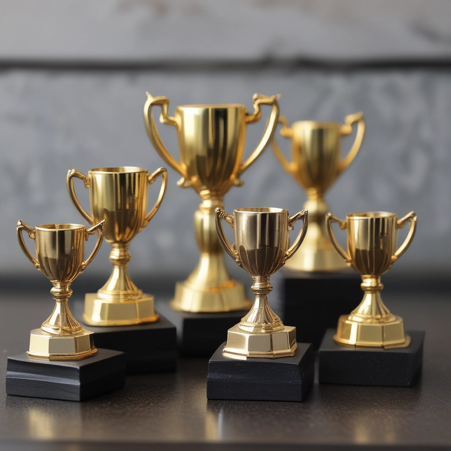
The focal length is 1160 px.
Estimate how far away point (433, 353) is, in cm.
100.4
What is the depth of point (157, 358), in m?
0.940
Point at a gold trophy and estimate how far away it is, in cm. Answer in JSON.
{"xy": [210, 182], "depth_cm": 99.3}
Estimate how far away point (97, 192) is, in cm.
92.4
